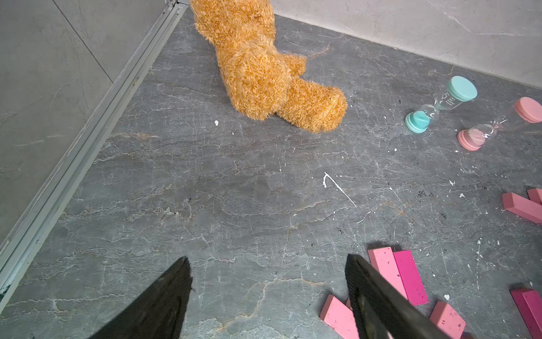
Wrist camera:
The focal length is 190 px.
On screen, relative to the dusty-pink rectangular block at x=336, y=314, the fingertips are higher.
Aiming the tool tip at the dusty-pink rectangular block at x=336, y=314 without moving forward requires 7.9 centimetres right and 16.8 centimetres down.
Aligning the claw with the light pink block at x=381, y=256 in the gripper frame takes 15.2 centimetres right and 13.7 centimetres down.
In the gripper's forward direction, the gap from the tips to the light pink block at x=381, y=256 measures 11.5 centimetres.
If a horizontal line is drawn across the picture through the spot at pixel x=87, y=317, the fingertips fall above it.
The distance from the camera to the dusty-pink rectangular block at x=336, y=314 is 22.8 centimetres.
